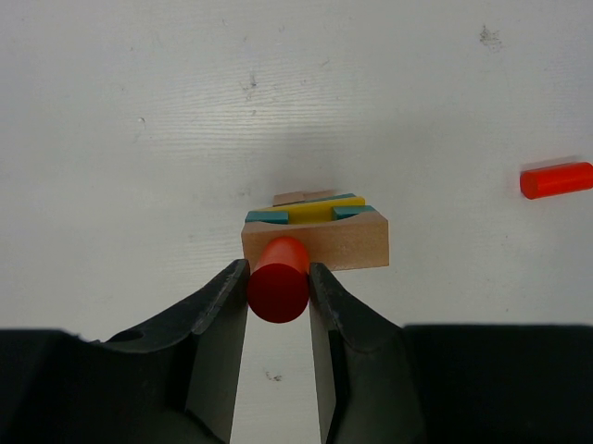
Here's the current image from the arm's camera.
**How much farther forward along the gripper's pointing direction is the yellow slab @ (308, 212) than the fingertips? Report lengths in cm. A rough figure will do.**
roughly 7 cm

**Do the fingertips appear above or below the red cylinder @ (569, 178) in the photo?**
below

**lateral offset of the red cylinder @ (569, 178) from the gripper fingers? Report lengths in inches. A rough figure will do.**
9 in right

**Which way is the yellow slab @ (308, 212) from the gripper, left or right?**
right

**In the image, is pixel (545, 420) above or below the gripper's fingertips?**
below

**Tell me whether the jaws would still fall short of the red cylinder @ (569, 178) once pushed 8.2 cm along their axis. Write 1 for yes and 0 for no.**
1

